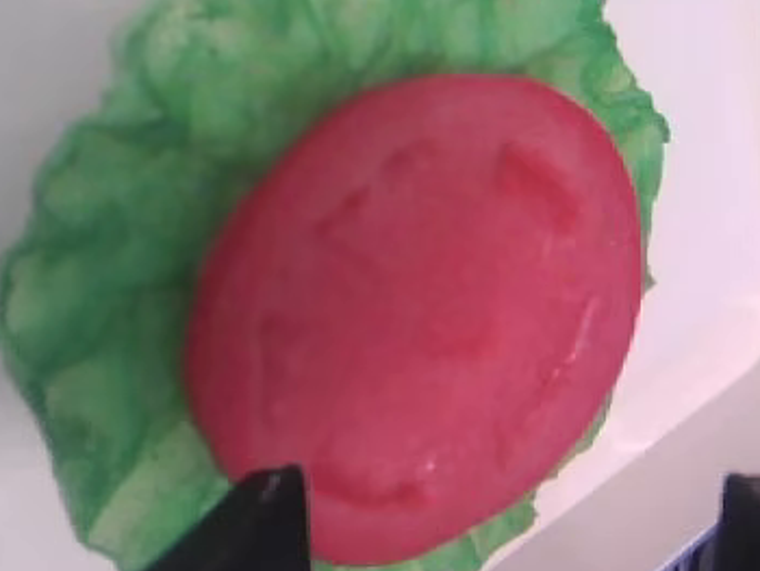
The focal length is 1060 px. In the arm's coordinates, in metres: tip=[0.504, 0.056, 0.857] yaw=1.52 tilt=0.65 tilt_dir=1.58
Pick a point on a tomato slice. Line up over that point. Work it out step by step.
Tomato slice: at (420, 313)
Going straight down, the gripper lands at: (320, 377)
Error right in the image ≈ 0.017 m
Error up in the image ≈ 0.006 m
Image right, in the arm's axes = (cos(yaw), sin(yaw)) = (cos(1.52), sin(1.52)) = (0.051, 0.999)
Image up, in the arm's axes = (-sin(yaw), cos(yaw)) = (-0.999, 0.051)
Move = error right · image right + error up · image up = 0.017 · (0.051, 0.999) + 0.006 · (-0.999, 0.051) = (-0.005, 0.017) m
Goal = tip + move = (0.504, 0.056) + (-0.005, 0.017) = (0.499, 0.073) m
Length of the move = √((-0.005)² + 0.017²) = 0.018 m
Lined up before moving (within 0.02 m)? 0.018 < 0.02, so yes
